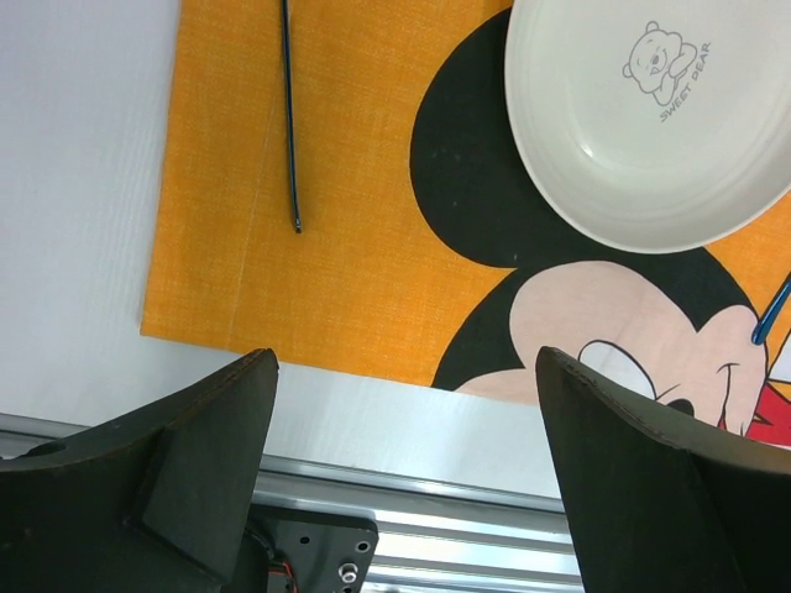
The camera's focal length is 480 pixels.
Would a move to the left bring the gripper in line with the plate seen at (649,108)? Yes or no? No
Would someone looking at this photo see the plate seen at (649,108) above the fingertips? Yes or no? Yes.
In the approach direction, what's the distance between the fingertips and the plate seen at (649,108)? About 0.171 meters, forward only.
